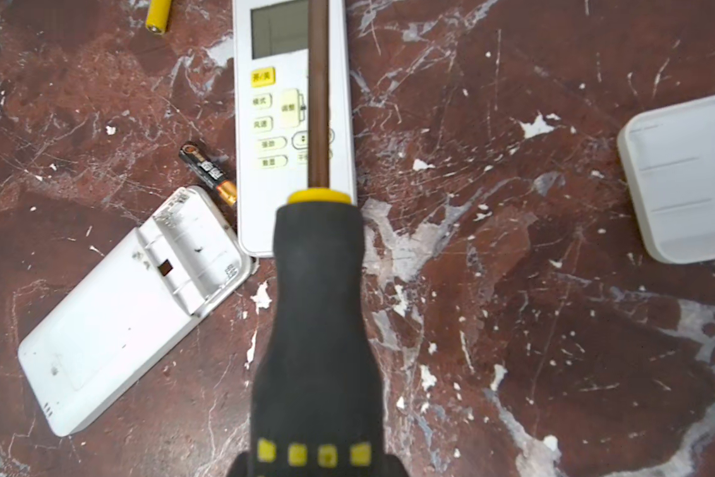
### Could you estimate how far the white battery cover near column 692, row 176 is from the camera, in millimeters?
Maybe 161 mm.

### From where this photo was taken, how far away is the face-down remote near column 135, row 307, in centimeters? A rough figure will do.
The camera is 21 cm from the face-down remote near column 135, row 307.

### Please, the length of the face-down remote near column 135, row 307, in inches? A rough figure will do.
5 in end to end.

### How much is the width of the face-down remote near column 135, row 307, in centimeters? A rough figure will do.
It's about 5 cm across.

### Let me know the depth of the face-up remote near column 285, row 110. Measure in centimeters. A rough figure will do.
I'd estimate 20 cm.

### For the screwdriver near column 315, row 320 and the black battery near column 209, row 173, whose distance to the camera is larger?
The black battery is more distant.

